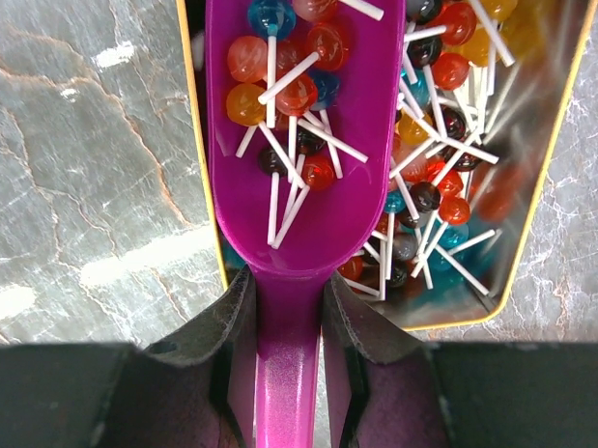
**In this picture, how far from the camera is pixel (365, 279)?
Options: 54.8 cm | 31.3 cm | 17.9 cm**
17.9 cm

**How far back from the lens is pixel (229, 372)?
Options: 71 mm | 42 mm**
71 mm

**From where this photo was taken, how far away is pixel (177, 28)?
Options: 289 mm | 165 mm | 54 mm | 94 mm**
165 mm

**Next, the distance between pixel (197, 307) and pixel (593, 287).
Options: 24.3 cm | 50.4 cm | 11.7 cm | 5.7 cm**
24.3 cm

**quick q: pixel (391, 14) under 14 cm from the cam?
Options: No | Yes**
Yes

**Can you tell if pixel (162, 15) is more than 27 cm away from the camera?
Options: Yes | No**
No

